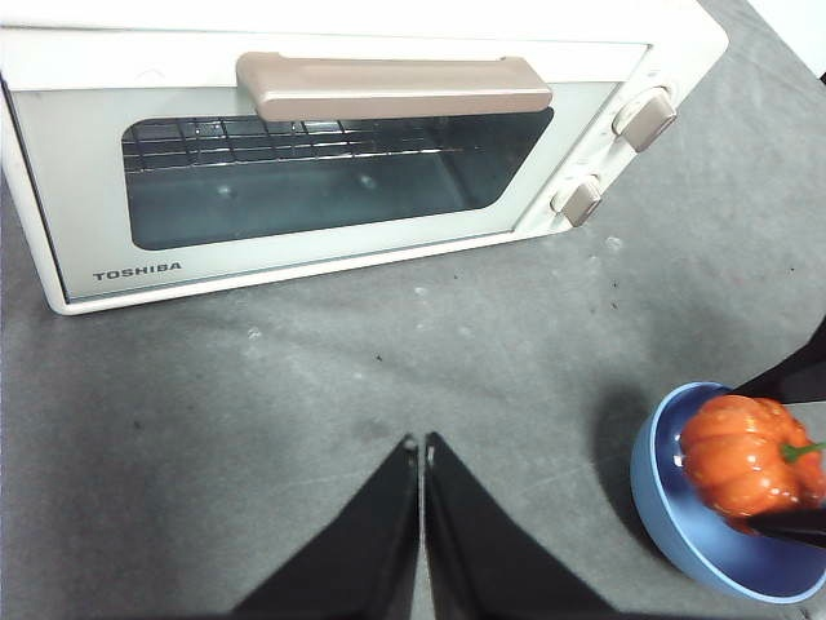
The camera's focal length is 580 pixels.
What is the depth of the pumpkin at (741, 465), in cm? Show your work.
Real span ≈ 7.2 cm
Endpoints: (698, 494), (802, 426)
Span in the image = √((802 - 698)² + (494 - 426)²) = 124 px
Distance from the camera = focal length × real span / span in the image = 580 × 7.2 / 124 = 33.7 cm
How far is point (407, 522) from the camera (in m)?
0.10
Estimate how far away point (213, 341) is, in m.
0.35
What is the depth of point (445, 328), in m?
0.42
